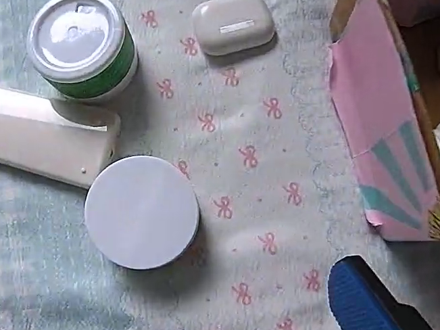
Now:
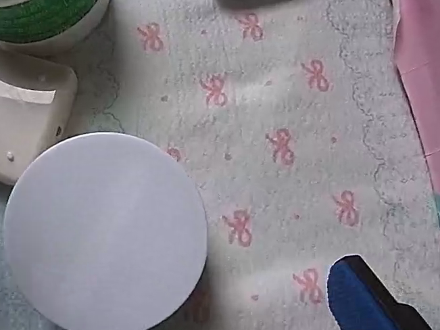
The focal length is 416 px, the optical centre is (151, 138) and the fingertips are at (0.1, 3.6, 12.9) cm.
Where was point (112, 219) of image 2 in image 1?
[143, 207]
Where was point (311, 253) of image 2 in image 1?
[270, 223]
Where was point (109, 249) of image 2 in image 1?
[141, 223]
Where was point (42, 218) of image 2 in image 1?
[106, 206]
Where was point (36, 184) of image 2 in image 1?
[100, 188]
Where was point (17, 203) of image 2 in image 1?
[91, 200]
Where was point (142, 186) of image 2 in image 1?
[159, 187]
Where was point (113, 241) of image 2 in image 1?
[143, 219]
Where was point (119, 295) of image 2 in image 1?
[150, 246]
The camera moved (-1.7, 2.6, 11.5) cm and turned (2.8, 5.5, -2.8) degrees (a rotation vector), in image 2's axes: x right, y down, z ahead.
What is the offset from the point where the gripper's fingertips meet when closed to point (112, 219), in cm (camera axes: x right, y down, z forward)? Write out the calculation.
Same point in image 1: (143, 207)
Lens distortion: too large to triangulate
Depth ≈ 14.9 cm
Right of the camera = (x − centre x) × depth ÷ focal length = (112 − 151) × 14.9 ÷ 416 = -1.4 cm
Down from the camera = (y − centre y) × depth ÷ focal length = (219 − 138) × 14.9 ÷ 416 = 2.9 cm
Offset = (right, down, depth) − fingertips = (-1.4, 2.9, 14.9) − (0.1, 3.6, 12.9) = (-1.5, -0.7, 2.0) cm
Is that point where the fingertips would close? no
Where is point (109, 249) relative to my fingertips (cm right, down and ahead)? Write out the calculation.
Same point in image 1: (141, 223)
Lens distortion: too large to triangulate
Depth ≈ 14.6 cm
Right of the camera = (x − centre x) × depth ÷ focal length = (109 − 151) × 14.6 ÷ 416 = -1.5 cm
Down from the camera = (y − centre y) × depth ÷ focal length = (249 − 138) × 14.6 ÷ 416 = 3.9 cm
Offset = (right, down, depth) − fingertips = (-1.5, 3.9, 14.6) − (0.1, 3.6, 12.9) = (-1.6, 0.3, 1.7) cm
Is that point where the fingertips would close? no
